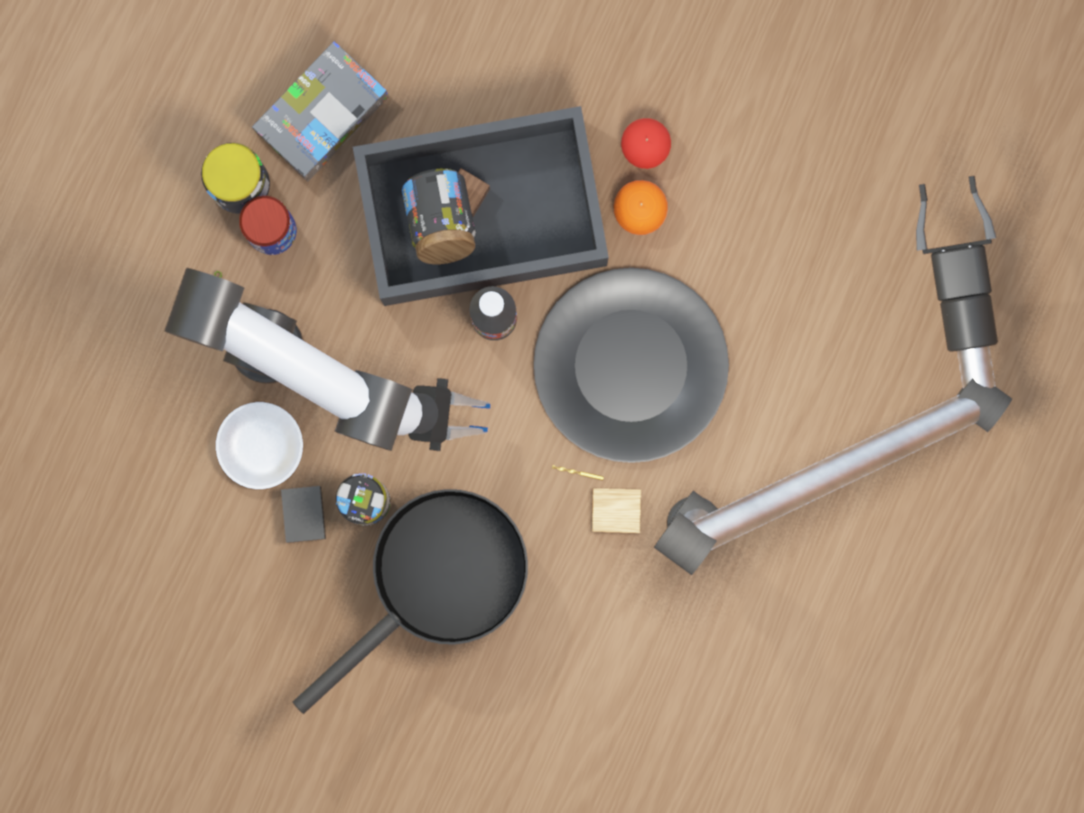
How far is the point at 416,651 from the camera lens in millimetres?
4495

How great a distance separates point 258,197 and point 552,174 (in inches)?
15.72

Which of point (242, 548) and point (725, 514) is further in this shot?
point (242, 548)

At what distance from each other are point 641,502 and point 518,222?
406mm

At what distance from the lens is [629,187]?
4.47 m

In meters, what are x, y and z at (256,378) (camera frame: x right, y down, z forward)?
(-0.374, -0.036, 4.480)

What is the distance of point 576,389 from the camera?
14.786 ft

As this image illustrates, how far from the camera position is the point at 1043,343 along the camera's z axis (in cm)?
451.4

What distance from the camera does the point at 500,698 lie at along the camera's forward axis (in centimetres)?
449.1

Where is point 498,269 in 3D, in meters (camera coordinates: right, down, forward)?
(-0.057, -0.177, 4.401)

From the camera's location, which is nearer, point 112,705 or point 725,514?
point 725,514

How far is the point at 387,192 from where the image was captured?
4524mm

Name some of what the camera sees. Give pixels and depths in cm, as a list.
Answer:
- block [616, 510]: 447.2 cm
- bottle [493, 313]: 428.6 cm

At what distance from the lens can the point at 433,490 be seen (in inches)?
172.86

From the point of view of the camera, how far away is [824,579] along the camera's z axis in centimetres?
449.9

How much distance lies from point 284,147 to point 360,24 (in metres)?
0.21

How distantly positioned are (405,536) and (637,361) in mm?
383
